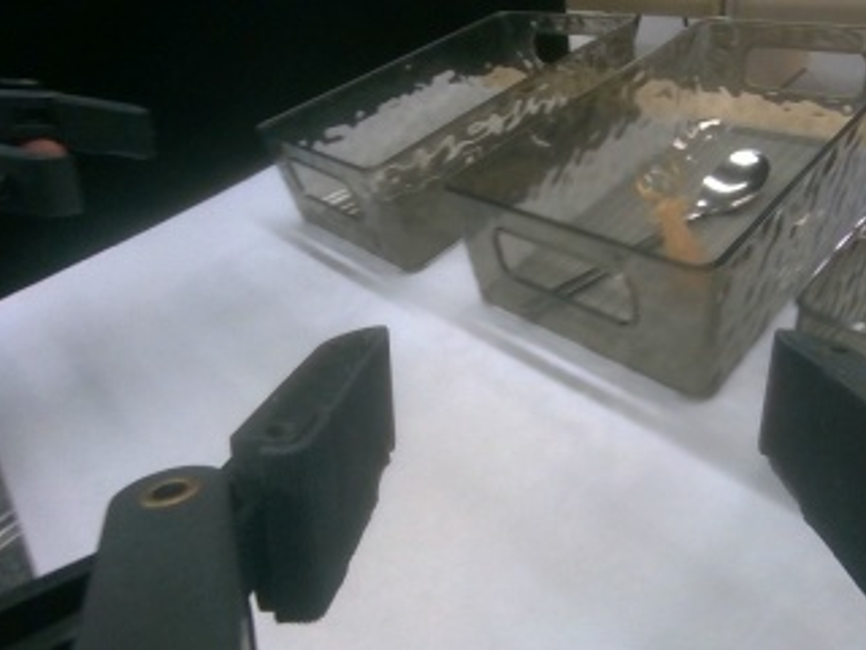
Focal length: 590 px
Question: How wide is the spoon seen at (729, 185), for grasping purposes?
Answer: 2.8 cm.

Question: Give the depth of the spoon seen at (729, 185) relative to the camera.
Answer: 35.7 cm.

